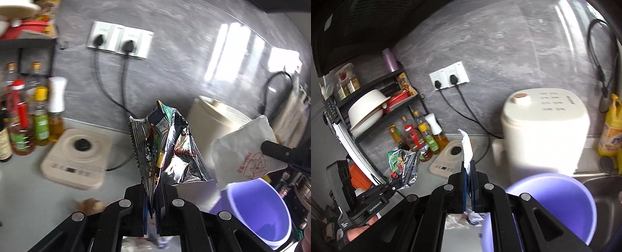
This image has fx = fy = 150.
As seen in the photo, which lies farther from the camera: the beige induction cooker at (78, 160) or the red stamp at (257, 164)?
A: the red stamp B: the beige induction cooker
B: the beige induction cooker
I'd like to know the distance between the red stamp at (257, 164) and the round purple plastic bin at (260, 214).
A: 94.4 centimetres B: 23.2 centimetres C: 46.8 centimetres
B: 23.2 centimetres
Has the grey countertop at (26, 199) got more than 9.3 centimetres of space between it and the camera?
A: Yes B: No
A: Yes
